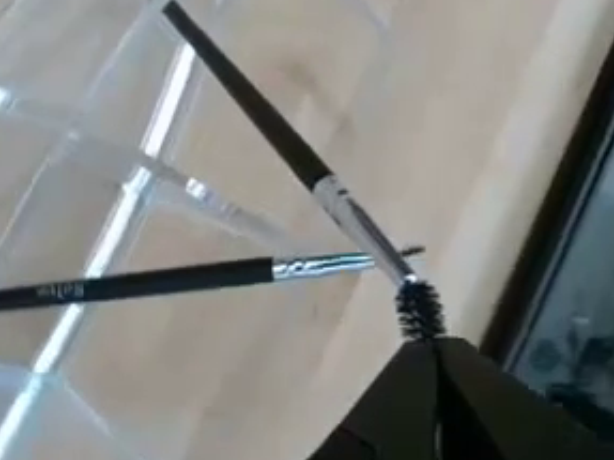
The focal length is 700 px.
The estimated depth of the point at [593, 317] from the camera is 226 centimeters.
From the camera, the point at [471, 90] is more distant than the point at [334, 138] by 5 centimeters.
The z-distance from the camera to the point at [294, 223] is 27 centimeters.
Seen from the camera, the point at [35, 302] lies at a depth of 21 centimeters.
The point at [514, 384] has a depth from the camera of 8 centimeters.
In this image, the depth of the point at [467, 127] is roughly 32 centimeters.
